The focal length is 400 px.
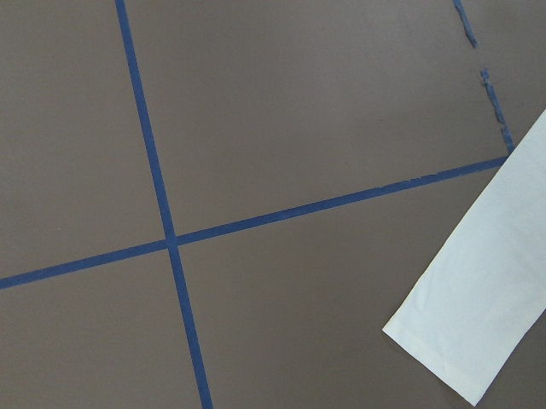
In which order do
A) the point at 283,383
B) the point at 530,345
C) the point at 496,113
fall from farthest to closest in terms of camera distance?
1. the point at 496,113
2. the point at 530,345
3. the point at 283,383

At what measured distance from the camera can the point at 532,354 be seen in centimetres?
41.8

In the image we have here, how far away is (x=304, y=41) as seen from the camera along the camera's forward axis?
463mm

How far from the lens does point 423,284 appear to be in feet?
1.382

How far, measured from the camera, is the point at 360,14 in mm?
476

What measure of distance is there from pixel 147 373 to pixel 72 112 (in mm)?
281

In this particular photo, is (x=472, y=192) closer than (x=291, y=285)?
No

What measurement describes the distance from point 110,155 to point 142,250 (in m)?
0.106

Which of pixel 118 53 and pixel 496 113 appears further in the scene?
pixel 496 113

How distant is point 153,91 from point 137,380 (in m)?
0.299

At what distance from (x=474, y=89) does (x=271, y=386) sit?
0.406 meters

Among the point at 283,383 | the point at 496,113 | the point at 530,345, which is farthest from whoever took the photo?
the point at 496,113

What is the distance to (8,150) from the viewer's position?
409 millimetres

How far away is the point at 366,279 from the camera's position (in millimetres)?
418

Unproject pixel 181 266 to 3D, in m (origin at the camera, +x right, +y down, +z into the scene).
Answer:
(-0.094, 0.061, 0.404)

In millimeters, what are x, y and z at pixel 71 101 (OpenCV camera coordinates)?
(-217, -113, 425)

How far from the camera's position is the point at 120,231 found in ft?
1.328

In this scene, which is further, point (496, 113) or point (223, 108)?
point (496, 113)

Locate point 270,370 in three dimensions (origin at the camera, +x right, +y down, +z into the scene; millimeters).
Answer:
(-3, 162, 393)

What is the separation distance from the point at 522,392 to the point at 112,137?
1.661 feet

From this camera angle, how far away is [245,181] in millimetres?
426

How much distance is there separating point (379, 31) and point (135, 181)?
13.10 inches

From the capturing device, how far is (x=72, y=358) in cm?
37.9
